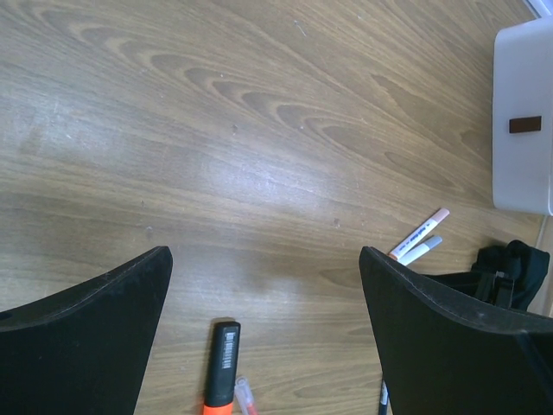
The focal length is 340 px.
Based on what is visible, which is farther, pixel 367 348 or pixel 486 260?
pixel 486 260

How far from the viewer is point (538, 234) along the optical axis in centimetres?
65.2

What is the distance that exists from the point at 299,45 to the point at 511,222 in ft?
1.663

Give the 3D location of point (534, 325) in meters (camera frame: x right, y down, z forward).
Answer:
(0.048, 0.022, 0.063)

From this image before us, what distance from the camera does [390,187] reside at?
406 mm

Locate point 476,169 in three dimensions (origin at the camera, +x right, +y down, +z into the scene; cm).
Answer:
(29.7, -6.4, 50.4)

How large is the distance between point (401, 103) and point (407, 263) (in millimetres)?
198

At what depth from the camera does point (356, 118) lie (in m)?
0.363

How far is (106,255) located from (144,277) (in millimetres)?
152

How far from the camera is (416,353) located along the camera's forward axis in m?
0.090

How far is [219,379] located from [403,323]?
248 mm

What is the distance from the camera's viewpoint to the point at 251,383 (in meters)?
0.337

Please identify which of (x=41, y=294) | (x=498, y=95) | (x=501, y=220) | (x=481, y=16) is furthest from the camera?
(x=501, y=220)

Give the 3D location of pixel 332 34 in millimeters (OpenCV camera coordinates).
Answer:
(53, -175, 332)

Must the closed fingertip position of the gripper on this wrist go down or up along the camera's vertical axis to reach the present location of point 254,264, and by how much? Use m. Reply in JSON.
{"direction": "down", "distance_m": 0.031}

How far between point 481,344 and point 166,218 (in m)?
0.245

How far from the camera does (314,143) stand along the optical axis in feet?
1.108

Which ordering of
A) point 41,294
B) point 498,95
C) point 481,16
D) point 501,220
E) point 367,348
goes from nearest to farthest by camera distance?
point 41,294 → point 367,348 → point 481,16 → point 498,95 → point 501,220

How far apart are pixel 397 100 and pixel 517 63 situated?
223 millimetres

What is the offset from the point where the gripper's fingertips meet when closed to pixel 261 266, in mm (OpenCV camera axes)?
(-10, 34, 175)

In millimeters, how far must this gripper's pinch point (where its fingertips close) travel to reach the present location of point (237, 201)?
158

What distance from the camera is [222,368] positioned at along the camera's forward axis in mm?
300

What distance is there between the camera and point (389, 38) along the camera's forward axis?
0.373 m

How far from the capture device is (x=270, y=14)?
0.964ft

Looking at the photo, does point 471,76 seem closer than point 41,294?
No

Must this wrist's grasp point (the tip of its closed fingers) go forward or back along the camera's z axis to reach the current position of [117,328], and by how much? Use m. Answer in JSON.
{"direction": "back", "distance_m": 0.048}

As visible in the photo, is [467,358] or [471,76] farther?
[471,76]
